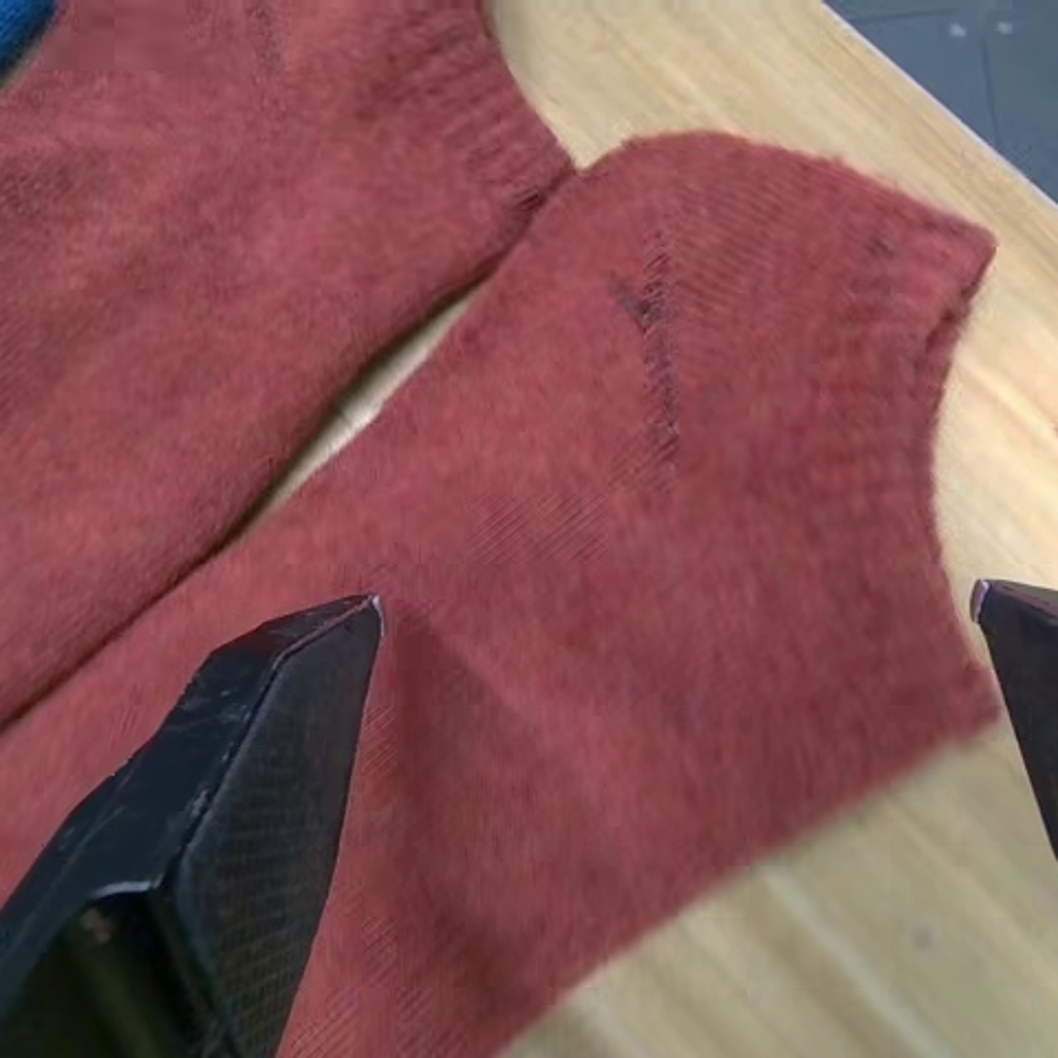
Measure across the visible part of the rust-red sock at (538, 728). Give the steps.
True size: about 7.9 cm
Edges: (305, 488), (698, 894)
Size in the image = sqrt((698 - 305)^2 + (894 - 488)^2) = 565 px
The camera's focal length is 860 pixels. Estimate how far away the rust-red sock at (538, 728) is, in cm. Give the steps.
Distance = focal length * true size / size in the image = 860 * 7.9 / 565 = 12.0 cm
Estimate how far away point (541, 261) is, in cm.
12.7
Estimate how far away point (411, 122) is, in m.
0.133
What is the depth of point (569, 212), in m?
0.127
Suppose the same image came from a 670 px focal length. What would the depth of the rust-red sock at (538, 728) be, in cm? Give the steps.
Distance = focal length * true size / size in the image = 670 * 7.9 / 565 = 9.4 cm
